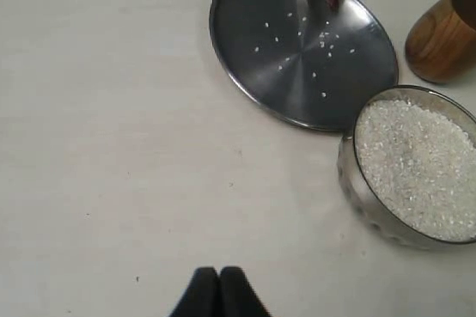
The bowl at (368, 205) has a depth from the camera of 32.0 cm.
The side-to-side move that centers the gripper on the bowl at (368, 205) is 11.5 cm to the right.
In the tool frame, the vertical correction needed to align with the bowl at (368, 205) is 5.4 cm down.
